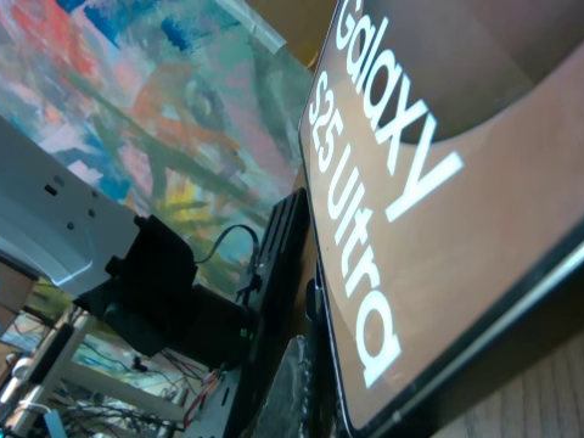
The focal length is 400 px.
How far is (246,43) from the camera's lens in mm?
775

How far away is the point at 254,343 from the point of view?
35.7 cm

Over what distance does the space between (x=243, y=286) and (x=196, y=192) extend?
0.79 meters

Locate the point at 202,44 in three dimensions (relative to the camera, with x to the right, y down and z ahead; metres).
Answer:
(-0.179, -0.352, 0.803)

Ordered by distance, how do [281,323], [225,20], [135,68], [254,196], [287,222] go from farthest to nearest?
[254,196]
[135,68]
[225,20]
[287,222]
[281,323]

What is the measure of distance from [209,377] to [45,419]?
1110 millimetres

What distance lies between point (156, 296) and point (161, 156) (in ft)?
2.73

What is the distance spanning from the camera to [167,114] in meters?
0.97

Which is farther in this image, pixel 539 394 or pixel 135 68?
pixel 135 68

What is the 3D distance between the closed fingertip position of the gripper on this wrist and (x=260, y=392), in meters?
0.27

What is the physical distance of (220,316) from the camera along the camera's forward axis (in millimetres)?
360

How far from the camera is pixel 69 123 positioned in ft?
3.52

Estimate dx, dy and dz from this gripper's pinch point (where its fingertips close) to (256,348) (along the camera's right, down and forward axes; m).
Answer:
(-0.037, 0.081, 0.258)

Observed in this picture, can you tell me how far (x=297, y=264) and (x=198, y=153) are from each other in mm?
700

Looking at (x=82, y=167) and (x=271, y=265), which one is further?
(x=82, y=167)

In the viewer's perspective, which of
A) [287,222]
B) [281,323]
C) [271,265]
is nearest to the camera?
[281,323]

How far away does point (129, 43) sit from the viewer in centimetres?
84.1

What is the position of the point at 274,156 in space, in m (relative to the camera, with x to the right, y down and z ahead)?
(-0.042, -0.155, 0.982)

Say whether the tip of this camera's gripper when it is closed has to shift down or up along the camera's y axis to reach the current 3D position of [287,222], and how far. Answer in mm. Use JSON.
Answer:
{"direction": "up", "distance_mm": 31}

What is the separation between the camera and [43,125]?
3.618ft

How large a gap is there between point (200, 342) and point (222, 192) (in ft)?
2.71

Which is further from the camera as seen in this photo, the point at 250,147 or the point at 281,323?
the point at 250,147

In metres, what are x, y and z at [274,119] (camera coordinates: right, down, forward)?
(-0.039, -0.225, 0.900)

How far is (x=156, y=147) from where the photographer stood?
1.06 metres

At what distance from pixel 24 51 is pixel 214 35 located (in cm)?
48.1

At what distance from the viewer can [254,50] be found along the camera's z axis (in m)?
0.78

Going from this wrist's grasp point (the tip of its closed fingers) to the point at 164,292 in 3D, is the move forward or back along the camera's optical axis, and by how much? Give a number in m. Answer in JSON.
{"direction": "forward", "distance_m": 0.235}
